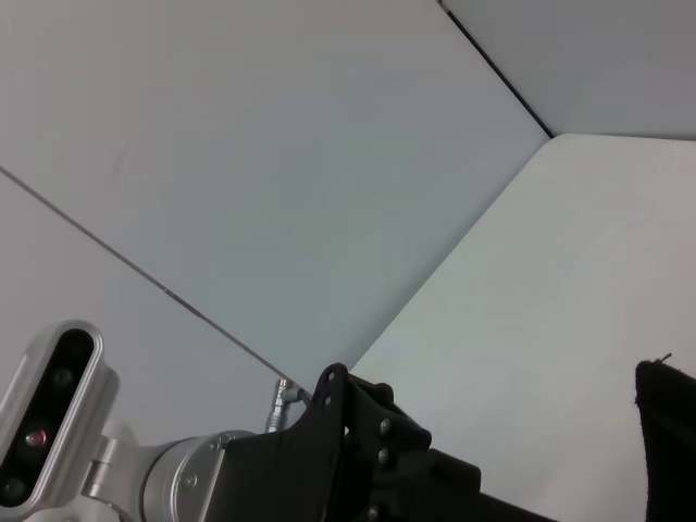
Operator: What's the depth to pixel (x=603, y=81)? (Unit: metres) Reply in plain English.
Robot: Around 0.611 metres.
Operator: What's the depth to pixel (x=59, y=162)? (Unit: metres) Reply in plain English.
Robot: Around 0.598 metres.
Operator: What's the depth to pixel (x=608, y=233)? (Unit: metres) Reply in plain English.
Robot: Around 0.575 metres.
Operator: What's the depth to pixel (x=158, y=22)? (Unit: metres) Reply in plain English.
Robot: Around 0.597 metres.
